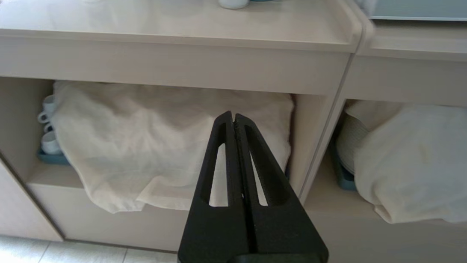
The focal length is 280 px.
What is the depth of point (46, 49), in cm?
51.4
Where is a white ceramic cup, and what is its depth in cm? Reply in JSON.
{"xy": [50, 144], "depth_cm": 87.6}
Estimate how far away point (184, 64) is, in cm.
50.3
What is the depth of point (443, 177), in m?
0.717
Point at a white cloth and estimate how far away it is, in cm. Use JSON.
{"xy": [134, 127], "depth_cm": 78.6}
